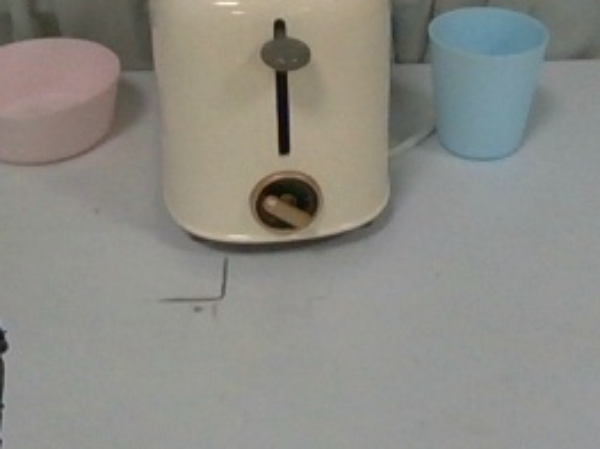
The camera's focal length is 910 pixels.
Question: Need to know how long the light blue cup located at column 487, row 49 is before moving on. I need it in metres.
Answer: Approx. 0.103 m.

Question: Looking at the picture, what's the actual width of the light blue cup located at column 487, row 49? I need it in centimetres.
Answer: Approx. 6.4 cm.

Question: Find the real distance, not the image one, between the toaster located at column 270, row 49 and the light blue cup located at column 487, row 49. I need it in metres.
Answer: Approx. 0.235 m.

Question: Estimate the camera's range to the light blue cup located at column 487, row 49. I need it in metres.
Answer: Approx. 0.621 m.

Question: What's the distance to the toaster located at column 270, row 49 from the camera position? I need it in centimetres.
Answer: Approx. 44.0 cm.

